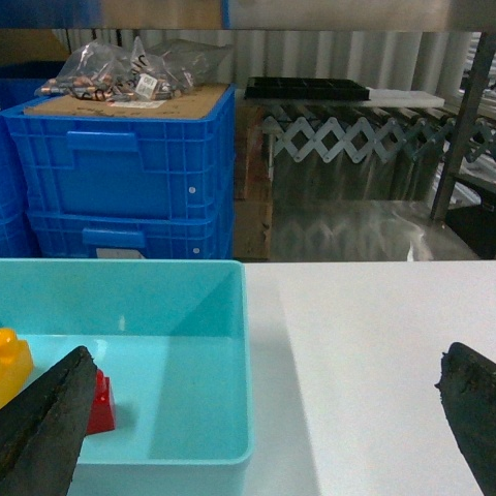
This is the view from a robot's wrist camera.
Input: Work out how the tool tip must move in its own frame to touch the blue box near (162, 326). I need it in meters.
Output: Move 0.086 meters left, 0.236 meters down and 0.295 meters forward.
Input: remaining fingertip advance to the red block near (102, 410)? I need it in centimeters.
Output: Approx. 16.4 centimeters.
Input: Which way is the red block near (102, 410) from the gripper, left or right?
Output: Left, judging by the image.
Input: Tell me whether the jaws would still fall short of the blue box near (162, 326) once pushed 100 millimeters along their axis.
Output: Yes.
